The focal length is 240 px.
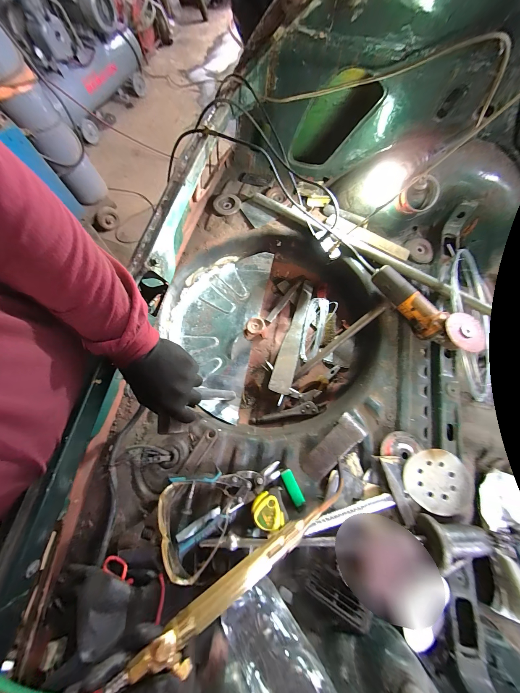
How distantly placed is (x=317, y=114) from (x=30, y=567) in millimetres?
1163

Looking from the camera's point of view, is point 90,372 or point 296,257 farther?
point 296,257

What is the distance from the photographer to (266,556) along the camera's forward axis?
322 mm

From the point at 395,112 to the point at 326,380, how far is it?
71.9cm

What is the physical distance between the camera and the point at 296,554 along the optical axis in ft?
1.62

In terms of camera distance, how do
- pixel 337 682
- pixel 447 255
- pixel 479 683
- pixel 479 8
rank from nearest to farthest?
pixel 337 682
pixel 479 683
pixel 479 8
pixel 447 255

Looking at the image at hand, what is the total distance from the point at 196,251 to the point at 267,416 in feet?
1.77

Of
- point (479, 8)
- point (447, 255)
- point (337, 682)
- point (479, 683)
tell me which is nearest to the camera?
point (337, 682)

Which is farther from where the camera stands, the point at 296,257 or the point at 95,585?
the point at 296,257

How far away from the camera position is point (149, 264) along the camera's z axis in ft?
1.41

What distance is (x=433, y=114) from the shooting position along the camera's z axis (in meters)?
0.60

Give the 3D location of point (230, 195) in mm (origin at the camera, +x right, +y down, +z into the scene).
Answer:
(-98, -500, 798)

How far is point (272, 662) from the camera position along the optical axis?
0.36 m

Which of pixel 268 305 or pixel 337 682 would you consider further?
pixel 268 305

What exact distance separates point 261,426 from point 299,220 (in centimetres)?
63.3

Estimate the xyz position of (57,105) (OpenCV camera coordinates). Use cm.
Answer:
(-125.8, -149.8, 150.0)

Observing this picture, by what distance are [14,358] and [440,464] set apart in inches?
27.93

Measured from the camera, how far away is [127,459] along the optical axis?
1.765 feet

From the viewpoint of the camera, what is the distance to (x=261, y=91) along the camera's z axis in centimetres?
63.6

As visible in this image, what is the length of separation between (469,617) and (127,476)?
0.73 meters

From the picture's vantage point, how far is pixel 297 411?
0.68 m

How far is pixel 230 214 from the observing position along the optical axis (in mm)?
774

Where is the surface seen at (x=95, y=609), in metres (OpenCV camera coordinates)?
(-0.271, 0.432, 0.397)
